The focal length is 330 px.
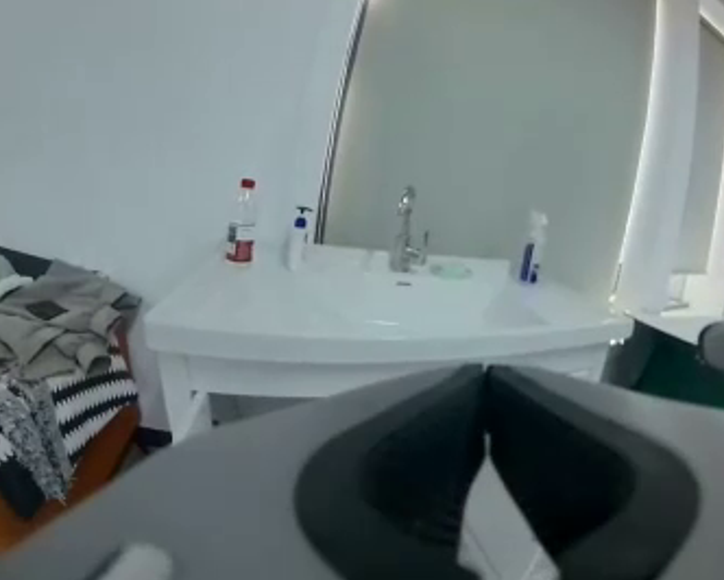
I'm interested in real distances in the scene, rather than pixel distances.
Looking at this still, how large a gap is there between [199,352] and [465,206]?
987 millimetres

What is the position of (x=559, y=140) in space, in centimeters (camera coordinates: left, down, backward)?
(-80.8, -61.3, -110.3)

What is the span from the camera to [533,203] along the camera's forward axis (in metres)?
1.196

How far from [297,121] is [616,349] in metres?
1.537

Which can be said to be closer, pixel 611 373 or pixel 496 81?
pixel 496 81

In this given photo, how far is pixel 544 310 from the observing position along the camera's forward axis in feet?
2.377

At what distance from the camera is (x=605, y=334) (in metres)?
0.635

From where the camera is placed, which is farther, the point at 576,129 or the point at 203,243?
the point at 576,129

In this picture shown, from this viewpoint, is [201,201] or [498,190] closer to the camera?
[201,201]

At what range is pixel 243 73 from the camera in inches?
31.96

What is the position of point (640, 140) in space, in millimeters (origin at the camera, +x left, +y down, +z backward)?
(-1379, -712, -1137)

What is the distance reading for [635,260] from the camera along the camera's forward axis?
1306 millimetres

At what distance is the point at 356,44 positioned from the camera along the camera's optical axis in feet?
3.047

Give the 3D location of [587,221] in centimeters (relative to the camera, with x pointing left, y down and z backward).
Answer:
(-103.6, -28.4, -126.3)

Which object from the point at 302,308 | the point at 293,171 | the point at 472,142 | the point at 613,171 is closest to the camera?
the point at 302,308

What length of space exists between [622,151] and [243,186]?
162.4 cm

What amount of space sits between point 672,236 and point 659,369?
748mm

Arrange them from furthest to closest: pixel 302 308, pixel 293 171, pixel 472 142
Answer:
pixel 472 142
pixel 293 171
pixel 302 308

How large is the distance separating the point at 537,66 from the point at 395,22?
61.1 cm

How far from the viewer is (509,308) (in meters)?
0.733

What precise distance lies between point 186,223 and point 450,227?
34.26 inches

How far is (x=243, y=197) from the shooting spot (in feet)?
2.519

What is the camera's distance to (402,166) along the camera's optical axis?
1098 mm
